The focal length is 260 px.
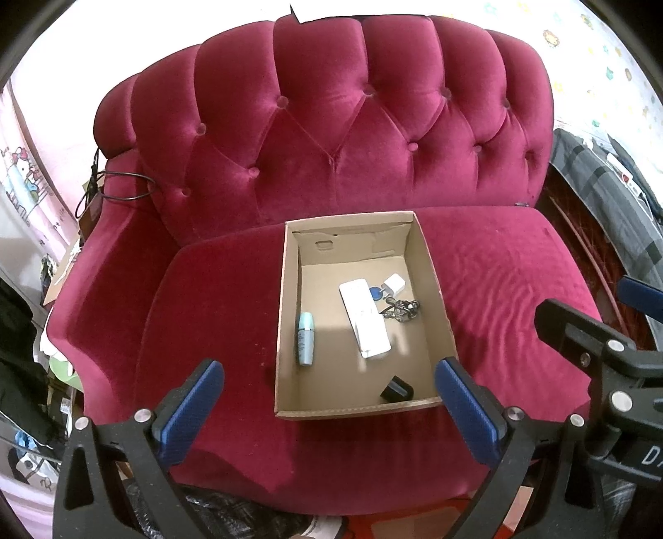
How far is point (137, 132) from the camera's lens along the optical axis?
1.314 ft

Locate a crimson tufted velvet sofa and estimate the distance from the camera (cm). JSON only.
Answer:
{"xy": [332, 137], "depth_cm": 46.0}

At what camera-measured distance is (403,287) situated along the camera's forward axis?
17.56 inches

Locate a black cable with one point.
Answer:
(120, 187)

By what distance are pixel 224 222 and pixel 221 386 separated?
22.34 inches

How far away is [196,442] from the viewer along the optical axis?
328 mm

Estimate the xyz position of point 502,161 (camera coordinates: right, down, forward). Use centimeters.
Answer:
(44.2, -31.4, 47.3)

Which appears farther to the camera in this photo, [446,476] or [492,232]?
[492,232]

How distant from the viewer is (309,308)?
45.0 centimetres

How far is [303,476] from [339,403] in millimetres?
128

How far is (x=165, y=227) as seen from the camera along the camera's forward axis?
578 millimetres

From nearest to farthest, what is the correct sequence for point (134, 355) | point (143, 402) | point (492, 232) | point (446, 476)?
point (446, 476)
point (143, 402)
point (134, 355)
point (492, 232)

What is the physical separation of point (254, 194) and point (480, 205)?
1.880ft

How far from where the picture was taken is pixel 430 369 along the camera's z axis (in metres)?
0.36

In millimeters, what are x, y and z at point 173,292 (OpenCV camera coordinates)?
(-357, 15, 518)

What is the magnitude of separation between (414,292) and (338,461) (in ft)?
1.01

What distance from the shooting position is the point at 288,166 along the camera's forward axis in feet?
1.65

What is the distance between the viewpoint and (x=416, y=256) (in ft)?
1.33

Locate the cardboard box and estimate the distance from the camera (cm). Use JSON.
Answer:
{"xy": [282, 332], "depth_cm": 31.9}

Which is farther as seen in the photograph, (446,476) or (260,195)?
(260,195)
